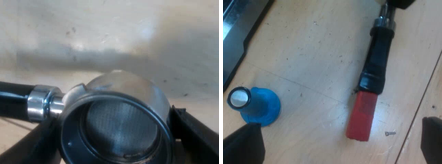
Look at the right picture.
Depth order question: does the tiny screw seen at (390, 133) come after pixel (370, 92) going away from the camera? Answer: Yep
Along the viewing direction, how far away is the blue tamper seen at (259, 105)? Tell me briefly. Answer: 23 centimetres or so.
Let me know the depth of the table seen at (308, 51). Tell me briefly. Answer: Roughly 30 centimetres.
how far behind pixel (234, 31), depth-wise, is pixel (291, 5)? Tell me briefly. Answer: The gap is 6 centimetres.
